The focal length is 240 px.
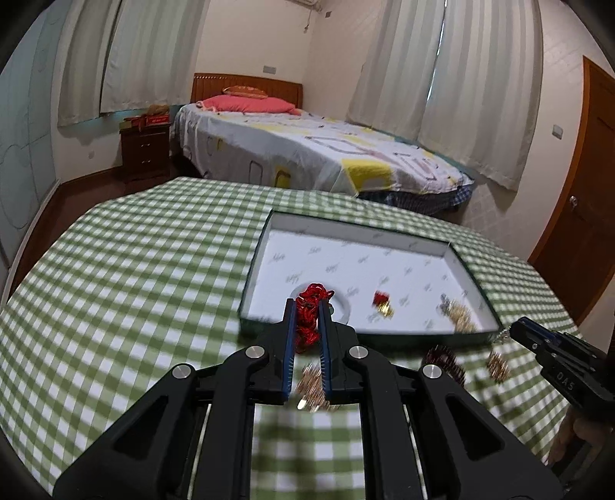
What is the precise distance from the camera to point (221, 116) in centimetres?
128.6

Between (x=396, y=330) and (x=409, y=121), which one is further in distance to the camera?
(x=409, y=121)

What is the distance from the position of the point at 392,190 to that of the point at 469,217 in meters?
1.276

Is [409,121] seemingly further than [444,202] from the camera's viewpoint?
Yes

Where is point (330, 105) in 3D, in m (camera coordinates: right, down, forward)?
(0.259, -1.595, 2.314)

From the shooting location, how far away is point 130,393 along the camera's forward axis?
0.433 feet

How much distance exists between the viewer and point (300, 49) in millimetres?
2178

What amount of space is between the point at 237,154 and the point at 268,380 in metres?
1.060

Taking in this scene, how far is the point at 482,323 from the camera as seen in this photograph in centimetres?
26.9

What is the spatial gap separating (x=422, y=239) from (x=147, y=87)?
243.0cm

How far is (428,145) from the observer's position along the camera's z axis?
1.604m

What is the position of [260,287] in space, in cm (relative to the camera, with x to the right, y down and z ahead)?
(-5.6, 4.6, 27.4)

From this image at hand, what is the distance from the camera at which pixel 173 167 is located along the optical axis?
1.923 metres

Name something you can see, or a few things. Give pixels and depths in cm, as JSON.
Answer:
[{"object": "tray", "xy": [421, 277], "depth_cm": 34.6}]

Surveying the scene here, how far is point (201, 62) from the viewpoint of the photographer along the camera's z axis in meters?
1.647

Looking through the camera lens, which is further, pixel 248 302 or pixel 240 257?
pixel 240 257

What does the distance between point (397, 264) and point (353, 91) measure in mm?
2371

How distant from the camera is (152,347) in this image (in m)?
0.177
